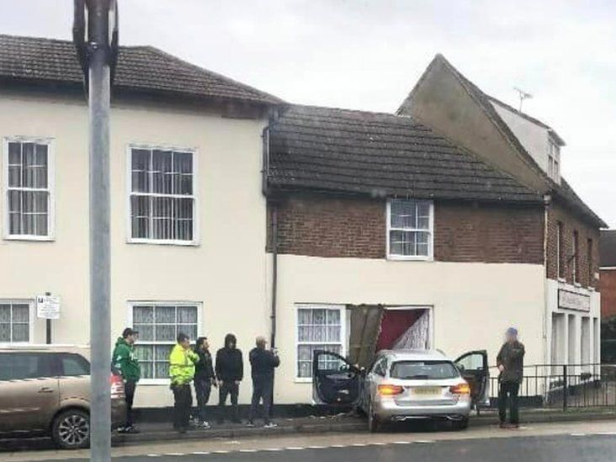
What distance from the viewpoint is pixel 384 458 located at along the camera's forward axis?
12.9 meters

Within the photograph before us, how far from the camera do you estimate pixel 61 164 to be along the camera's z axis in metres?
18.5

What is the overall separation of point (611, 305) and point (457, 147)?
33071 mm

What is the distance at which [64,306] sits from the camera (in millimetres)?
18304

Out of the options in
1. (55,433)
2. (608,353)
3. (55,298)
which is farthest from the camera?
(608,353)

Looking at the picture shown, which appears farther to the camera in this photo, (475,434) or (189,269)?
(189,269)

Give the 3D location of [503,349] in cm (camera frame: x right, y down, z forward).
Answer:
(362, 220, 1777)

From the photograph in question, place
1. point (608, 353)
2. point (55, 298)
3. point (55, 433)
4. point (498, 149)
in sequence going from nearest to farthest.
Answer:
1. point (55, 433)
2. point (55, 298)
3. point (498, 149)
4. point (608, 353)

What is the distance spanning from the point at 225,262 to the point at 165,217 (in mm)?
1479

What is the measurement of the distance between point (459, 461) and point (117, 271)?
8801mm

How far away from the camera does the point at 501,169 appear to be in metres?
22.9

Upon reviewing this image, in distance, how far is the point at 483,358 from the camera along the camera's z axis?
19.0m

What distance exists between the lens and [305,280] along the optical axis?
20094 mm

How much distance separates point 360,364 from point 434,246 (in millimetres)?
3102

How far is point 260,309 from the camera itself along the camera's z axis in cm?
1969

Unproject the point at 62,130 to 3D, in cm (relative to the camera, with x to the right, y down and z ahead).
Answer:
(-465, -190, 1853)

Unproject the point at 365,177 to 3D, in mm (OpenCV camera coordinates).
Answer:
(1263, -1180, 21140)

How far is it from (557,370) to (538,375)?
2.02 feet

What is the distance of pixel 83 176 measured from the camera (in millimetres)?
18764

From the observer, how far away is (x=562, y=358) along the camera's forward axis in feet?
84.7

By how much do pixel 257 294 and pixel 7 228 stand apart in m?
4.98

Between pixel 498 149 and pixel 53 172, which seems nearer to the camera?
pixel 53 172

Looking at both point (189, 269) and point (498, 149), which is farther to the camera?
point (498, 149)
